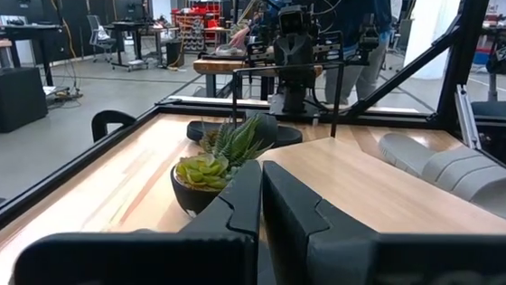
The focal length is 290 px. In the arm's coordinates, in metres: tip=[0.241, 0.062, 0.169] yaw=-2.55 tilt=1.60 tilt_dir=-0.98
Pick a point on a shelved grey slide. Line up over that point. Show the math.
Shelved grey slide: pixel (458, 168)
Where the gripper would land: below the image
Error right in the image ≈ 0.298 m
Error up in the image ≈ 0.271 m
Image right, in the arm's axes = (cos(yaw), sin(yaw)) = (cos(-2.55), sin(-2.55)) = (-0.830, -0.558)
Image up, in the arm's axes = (-sin(yaw), cos(yaw)) = (0.558, -0.830)
Move = error right × image right + error up × image up = 0.298 × (-0.830, -0.558) + 0.271 × (0.558, -0.830) = (-0.096, -0.391) m
New position = tip + move = (0.241, 0.062) + (-0.096, -0.391) = (0.145, -0.329) m
Distance to move = √((-0.096)² + (-0.391)²) = 0.403 m
Lined up to begin with (within 0.02 m)? 0.403 ≥ 0.02, so no
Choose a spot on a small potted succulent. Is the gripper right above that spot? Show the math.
Small potted succulent: pixel (203, 172)
Where the gripper would land: below the image
Error right in the image ≈ -0.053 m
Error up in the image ≈ 0.219 m
Image right, in the arm's axes = (cos(yaw), sin(yaw)) = (cos(-2.55), sin(-2.55)) = (-0.830, -0.558)
Image up, in the arm's axes = (-sin(yaw), cos(yaw)) = (0.558, -0.830)
Move = error right × image right + error up × image up = -0.053 × (-0.830, -0.558) + 0.219 × (0.558, -0.830) = (0.166, -0.152) m
New position = tip + move = (0.241, 0.062) + (0.166, -0.152) = (0.407, -0.090) m
Distance to move = √(0.166² + (-0.152)²) = 0.225 m
Lined up (within 0.02 m)? 0.225 ≥ 0.02, so no
